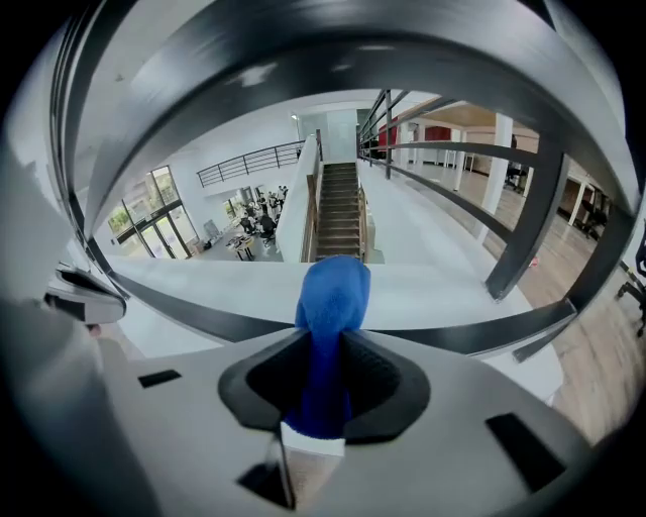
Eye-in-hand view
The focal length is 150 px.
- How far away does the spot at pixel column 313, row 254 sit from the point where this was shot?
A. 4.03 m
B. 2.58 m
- A.
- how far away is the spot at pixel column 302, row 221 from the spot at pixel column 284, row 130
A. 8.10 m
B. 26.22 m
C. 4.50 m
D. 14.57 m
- C.
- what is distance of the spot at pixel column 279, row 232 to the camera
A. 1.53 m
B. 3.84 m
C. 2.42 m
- C.
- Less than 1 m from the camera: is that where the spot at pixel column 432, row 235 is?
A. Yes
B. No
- A.
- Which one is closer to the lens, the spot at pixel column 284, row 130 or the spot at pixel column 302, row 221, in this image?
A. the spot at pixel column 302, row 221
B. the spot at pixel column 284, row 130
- A.
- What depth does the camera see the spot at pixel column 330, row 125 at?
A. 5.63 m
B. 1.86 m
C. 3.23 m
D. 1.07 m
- A.
